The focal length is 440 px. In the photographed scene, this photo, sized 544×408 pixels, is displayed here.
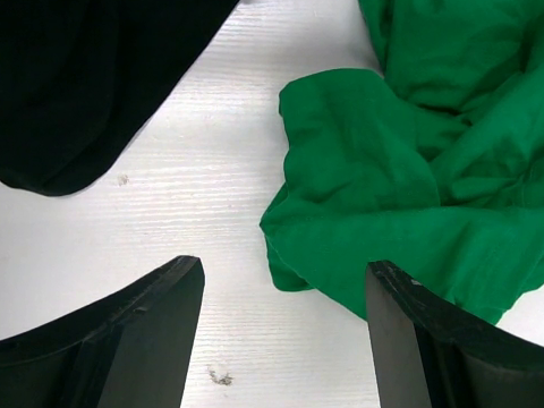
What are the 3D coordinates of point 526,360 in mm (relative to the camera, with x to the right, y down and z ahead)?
(37, 23, 62)

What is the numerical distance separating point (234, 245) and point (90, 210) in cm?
10.2

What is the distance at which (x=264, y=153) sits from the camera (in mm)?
313

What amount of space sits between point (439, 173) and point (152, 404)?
0.212 metres

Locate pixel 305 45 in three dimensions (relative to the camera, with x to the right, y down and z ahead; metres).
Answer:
(0.023, -0.109, 0.306)

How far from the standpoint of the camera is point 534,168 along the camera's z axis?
0.263 metres

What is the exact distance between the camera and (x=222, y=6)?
296mm

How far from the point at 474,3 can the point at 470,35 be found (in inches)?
0.73

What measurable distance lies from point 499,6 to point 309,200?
0.562ft

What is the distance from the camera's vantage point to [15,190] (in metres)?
0.308

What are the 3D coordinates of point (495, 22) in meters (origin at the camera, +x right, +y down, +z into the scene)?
(0.142, -0.115, 0.274)

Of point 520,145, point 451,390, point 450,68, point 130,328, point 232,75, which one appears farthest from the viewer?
point 232,75

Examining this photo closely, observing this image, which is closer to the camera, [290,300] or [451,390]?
[451,390]

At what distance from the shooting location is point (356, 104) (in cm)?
26.0

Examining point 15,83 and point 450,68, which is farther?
point 450,68

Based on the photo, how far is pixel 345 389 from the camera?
1.093 feet

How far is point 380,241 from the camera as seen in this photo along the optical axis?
0.234m

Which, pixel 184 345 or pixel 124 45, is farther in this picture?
pixel 124 45

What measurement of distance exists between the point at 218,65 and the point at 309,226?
13.5cm

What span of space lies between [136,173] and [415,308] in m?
0.253

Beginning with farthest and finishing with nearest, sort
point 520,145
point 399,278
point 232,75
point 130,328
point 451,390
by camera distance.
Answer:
point 232,75
point 520,145
point 399,278
point 130,328
point 451,390

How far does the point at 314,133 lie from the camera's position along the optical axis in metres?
0.280

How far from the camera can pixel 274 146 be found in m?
0.313
